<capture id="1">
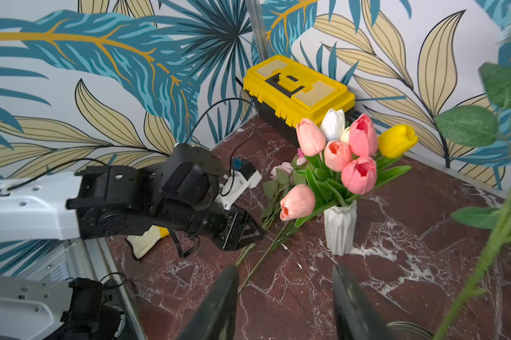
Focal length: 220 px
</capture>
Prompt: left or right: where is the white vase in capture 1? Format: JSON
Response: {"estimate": "right"}

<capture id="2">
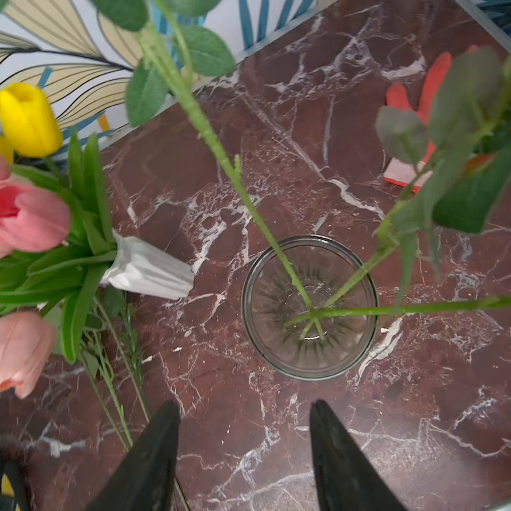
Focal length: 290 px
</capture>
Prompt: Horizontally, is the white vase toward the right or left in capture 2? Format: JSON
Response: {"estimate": "left"}

